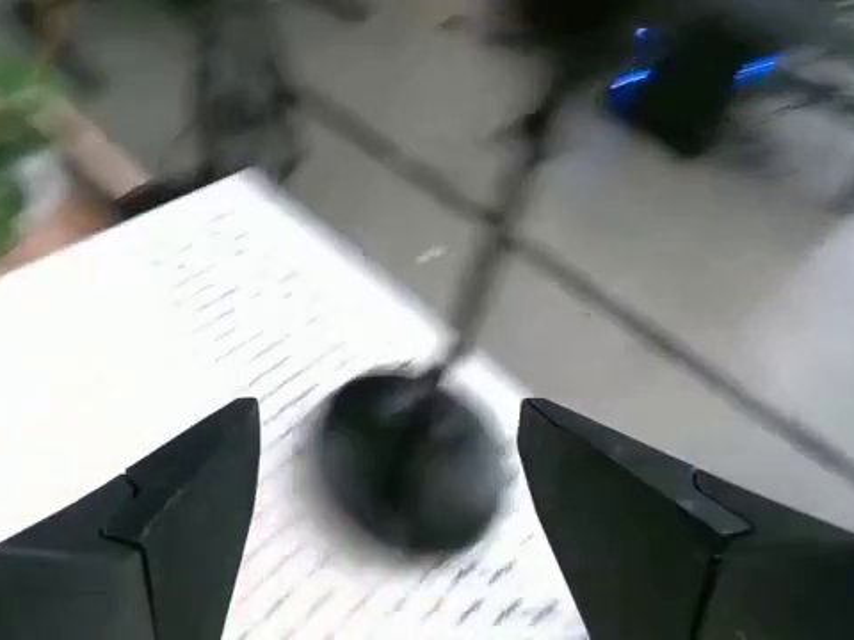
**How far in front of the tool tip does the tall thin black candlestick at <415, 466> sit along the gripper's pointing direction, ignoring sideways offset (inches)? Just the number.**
2.6

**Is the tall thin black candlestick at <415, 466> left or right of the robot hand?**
right

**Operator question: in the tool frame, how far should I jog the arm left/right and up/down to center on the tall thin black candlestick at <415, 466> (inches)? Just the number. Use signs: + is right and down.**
(0.5, 2.2)

